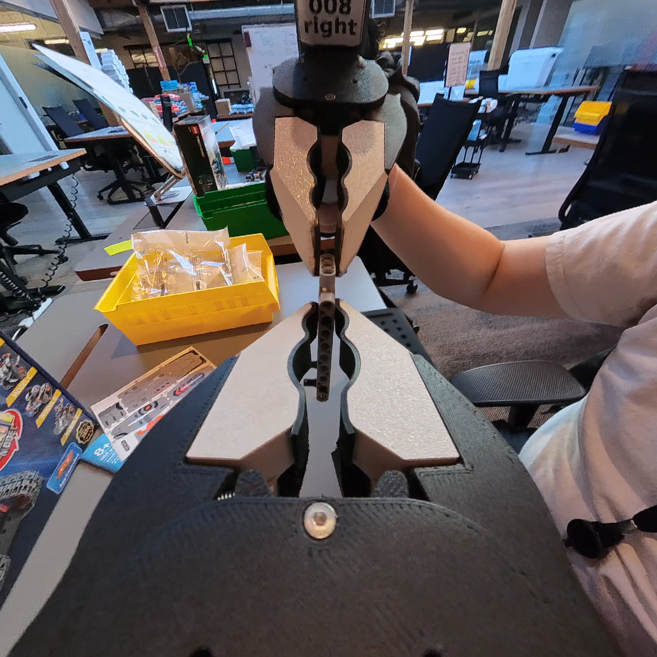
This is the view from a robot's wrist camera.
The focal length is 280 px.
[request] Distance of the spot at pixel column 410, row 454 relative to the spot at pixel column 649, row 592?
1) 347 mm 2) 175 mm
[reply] 1)
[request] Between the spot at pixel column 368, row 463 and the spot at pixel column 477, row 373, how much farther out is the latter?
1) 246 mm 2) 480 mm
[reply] 2)
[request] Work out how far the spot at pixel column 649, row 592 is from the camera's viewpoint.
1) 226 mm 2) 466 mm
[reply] 1)
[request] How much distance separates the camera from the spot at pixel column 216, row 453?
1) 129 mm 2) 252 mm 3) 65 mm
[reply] 3)
